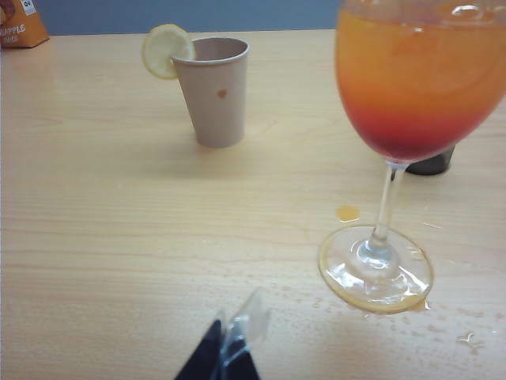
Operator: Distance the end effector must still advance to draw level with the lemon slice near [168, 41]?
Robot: roughly 28.4 cm
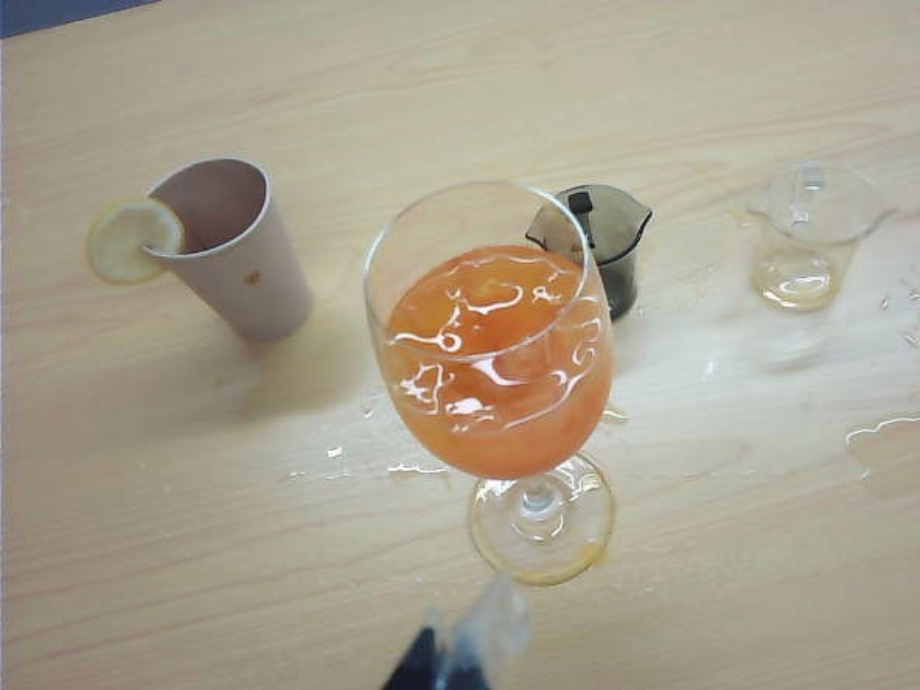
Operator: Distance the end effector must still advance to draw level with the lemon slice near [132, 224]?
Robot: roughly 28.9 cm
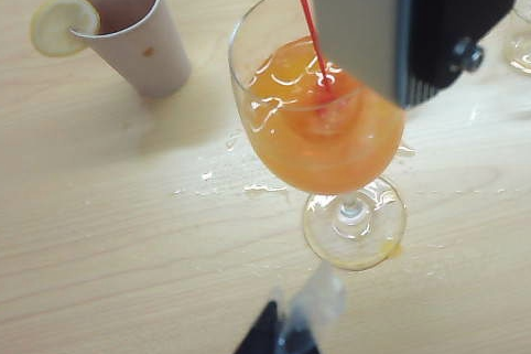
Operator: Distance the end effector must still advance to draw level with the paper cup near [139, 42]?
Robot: roughly 29.5 cm
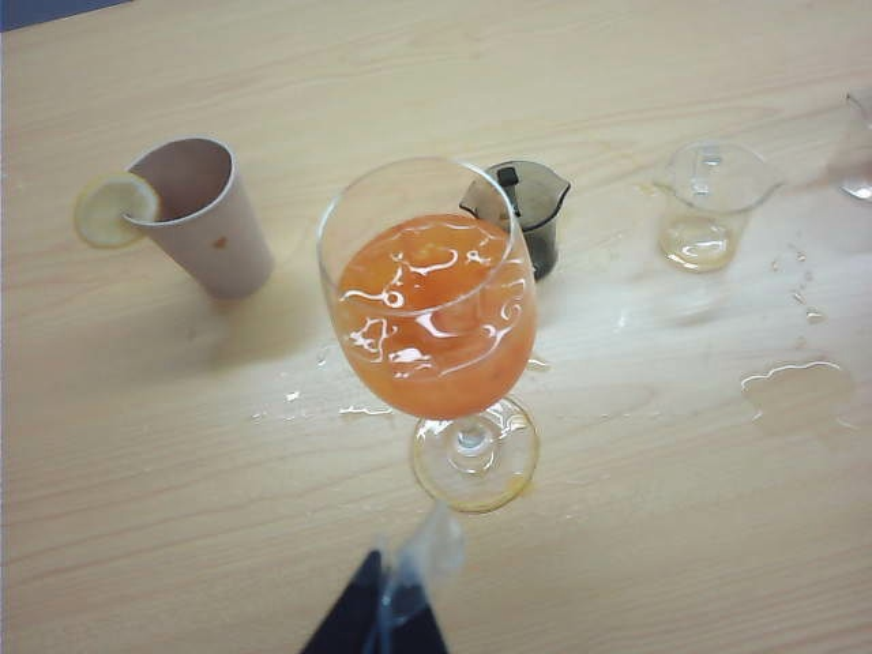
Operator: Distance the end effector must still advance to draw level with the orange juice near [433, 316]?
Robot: roughly 10.9 cm
